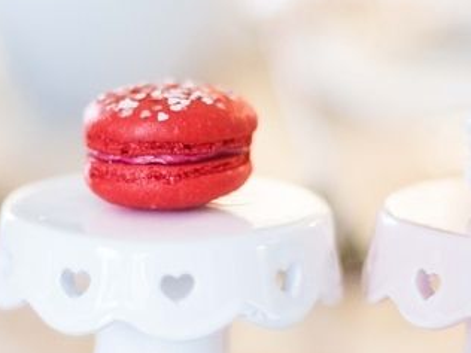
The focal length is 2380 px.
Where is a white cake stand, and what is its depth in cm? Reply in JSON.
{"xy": [161, 323], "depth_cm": 61.0}
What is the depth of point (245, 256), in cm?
61.4
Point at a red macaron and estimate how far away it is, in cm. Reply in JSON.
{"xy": [167, 145], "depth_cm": 62.9}
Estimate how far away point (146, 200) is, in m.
0.631
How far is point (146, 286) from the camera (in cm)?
61.0
